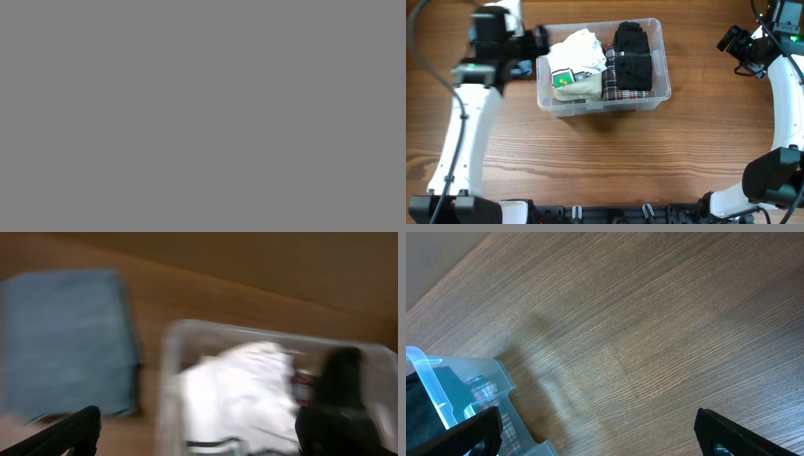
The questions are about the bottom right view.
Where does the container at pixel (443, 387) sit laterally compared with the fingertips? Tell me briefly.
17.9 centimeters to the left.

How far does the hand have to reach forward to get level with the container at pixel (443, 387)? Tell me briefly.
The container at pixel (443, 387): 10.9 centimeters.

